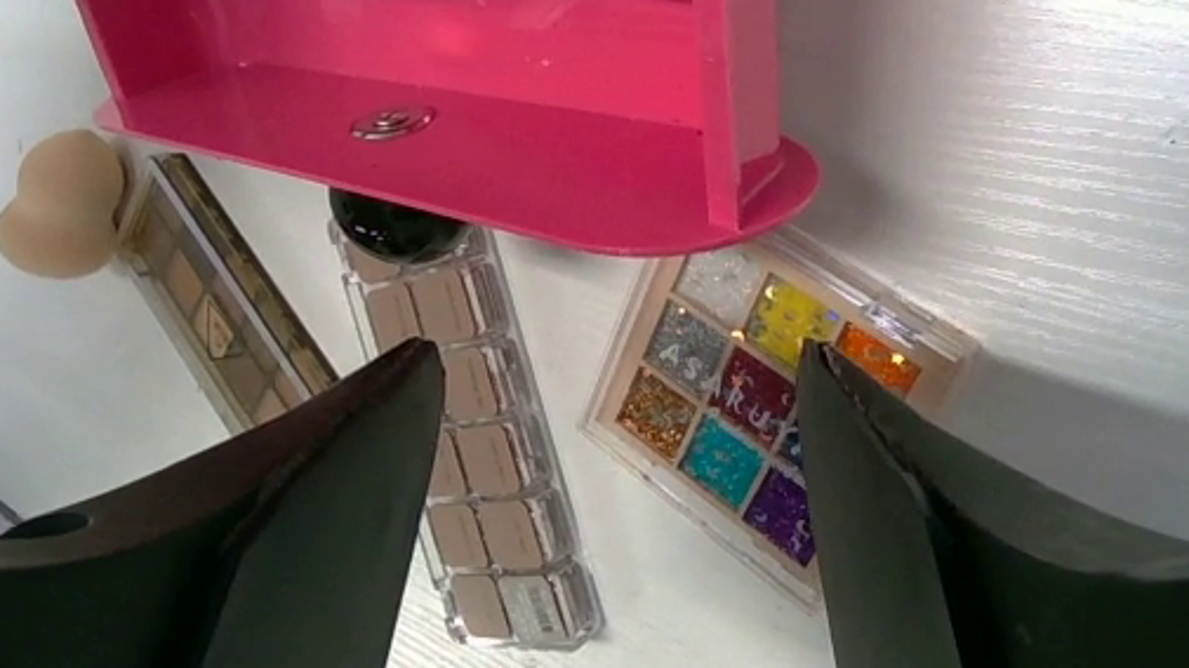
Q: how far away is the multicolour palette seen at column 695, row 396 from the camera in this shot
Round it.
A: 21cm
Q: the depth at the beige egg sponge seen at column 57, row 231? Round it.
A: 33cm
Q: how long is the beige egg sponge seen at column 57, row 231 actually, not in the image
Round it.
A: 5cm
